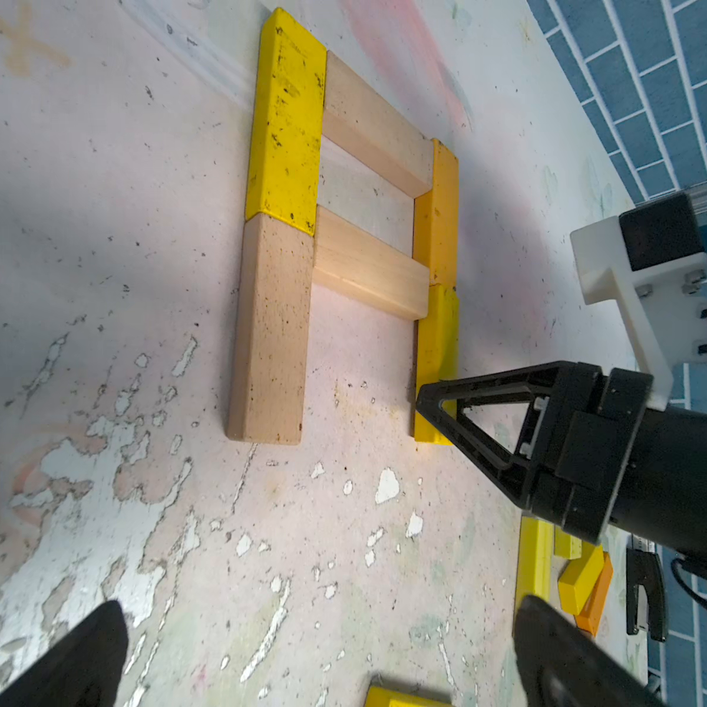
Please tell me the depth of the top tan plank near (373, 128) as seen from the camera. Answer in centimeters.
It's about 21.4cm away.
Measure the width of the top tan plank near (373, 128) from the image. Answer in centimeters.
Best guess: 3.8cm.
